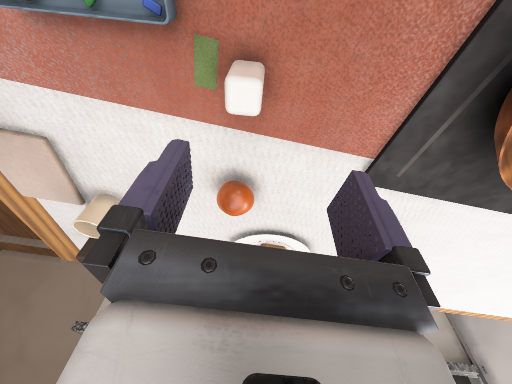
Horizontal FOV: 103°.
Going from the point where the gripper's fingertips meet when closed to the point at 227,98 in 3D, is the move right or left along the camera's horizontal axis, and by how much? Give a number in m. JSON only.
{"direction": "left", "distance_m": 0.044}

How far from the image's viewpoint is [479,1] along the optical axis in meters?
0.253

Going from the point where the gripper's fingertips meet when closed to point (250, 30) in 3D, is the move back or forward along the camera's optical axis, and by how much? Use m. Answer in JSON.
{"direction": "forward", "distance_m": 0.155}

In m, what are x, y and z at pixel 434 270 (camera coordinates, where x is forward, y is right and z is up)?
(0.761, 0.664, -0.292)

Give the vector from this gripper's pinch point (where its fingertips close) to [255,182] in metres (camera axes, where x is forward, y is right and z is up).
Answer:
(0.367, -0.008, 0.015)

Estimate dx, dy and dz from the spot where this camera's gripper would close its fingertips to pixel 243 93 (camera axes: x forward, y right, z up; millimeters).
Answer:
(129, -23, 117)

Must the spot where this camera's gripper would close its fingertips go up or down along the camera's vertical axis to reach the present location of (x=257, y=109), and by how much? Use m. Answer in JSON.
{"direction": "up", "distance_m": 0.103}

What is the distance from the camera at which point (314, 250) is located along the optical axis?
2.327 feet

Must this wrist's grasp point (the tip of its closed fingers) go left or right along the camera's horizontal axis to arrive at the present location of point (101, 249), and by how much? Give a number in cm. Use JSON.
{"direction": "left", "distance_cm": 5.6}

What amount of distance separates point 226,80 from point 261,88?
45mm

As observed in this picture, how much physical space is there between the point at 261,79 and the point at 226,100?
0.171ft

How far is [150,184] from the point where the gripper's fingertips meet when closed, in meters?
0.068

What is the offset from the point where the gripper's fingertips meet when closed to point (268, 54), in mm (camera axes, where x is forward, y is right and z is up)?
(174, 12, 197)

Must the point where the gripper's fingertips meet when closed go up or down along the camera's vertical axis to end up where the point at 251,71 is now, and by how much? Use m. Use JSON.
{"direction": "up", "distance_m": 0.150}

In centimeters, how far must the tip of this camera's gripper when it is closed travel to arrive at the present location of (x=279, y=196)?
40.1

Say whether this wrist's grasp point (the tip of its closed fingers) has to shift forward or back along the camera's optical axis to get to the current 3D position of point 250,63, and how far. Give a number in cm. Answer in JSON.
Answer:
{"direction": "forward", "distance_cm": 16.5}

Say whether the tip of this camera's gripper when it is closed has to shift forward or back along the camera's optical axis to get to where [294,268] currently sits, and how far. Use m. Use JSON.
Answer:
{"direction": "back", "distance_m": 0.066}

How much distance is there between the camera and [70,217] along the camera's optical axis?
0.652 m

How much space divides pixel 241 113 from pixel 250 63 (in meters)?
0.080

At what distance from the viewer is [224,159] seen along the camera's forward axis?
45.4 cm
